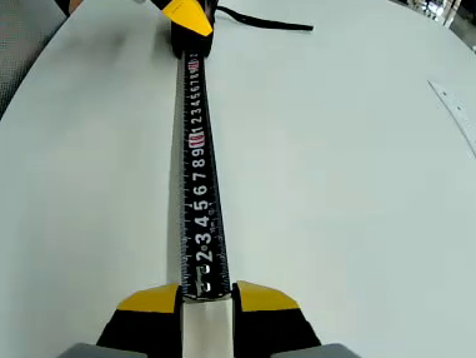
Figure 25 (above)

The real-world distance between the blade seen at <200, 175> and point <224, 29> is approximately 9.3 in.
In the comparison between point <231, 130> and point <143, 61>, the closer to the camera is point <231, 130>.
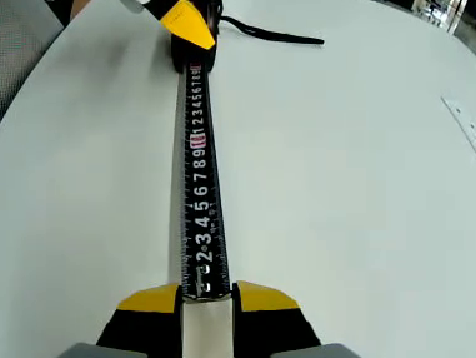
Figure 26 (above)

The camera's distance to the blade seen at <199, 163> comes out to 6.5 in.
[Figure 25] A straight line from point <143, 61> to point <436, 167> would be 13.2 in long.
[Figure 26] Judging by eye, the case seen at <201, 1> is 9.0 in from the camera.
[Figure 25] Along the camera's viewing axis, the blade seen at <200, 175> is 6.2 in out.
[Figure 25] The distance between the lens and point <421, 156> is 9.1 in.
